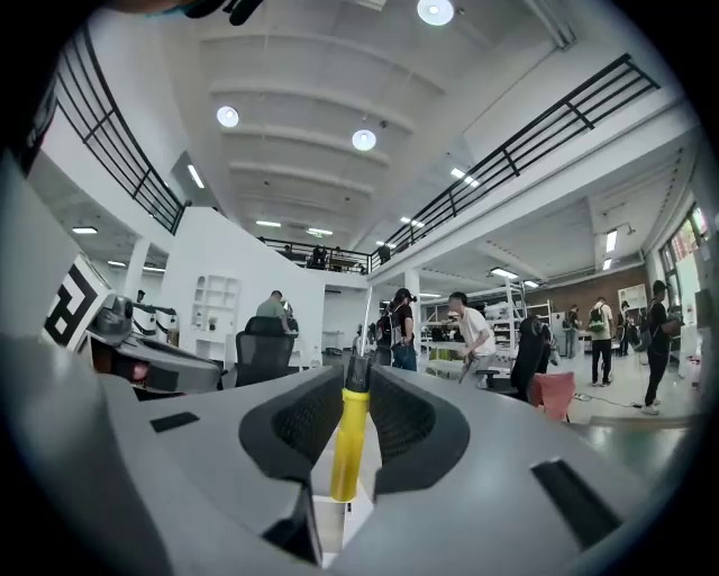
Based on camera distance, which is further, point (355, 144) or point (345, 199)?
point (345, 199)

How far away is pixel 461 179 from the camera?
2.458 meters

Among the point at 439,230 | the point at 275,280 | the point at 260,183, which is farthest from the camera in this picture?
the point at 260,183

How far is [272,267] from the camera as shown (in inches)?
135.85

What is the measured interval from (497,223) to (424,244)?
55.99 inches

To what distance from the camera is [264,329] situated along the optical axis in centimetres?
132.1

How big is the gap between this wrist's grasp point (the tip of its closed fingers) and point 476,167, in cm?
340.8

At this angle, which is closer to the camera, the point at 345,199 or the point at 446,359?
the point at 446,359

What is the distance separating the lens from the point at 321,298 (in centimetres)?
378.6

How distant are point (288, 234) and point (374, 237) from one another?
4552mm

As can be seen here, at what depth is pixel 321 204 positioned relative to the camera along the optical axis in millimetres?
6498

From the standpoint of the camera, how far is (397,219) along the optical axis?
6.893 m

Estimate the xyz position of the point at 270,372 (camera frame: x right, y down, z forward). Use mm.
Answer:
(-743, 731, 1225)

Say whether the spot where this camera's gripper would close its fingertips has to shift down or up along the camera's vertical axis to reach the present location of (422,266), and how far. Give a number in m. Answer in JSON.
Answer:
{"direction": "up", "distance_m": 0.441}

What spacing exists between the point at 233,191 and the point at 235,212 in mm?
907

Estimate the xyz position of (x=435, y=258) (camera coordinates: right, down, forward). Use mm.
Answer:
(1367, -484, 2906)

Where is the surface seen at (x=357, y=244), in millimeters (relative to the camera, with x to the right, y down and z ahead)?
(-90, -1869, 7759)

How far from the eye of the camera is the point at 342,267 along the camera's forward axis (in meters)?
6.065

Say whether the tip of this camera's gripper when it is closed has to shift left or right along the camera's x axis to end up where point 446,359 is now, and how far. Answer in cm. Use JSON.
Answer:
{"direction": "right", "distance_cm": 202.1}

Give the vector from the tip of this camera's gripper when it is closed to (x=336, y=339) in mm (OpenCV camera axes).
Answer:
(-814, 1861, 5698)

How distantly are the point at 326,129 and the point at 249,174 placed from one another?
3.181 meters

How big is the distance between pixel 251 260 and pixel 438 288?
17.645ft

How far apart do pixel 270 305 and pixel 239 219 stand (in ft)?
20.578

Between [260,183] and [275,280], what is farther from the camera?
[260,183]

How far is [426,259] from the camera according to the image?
3.105 meters

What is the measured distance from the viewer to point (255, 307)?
3.162m

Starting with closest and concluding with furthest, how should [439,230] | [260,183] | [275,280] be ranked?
1. [439,230]
2. [275,280]
3. [260,183]
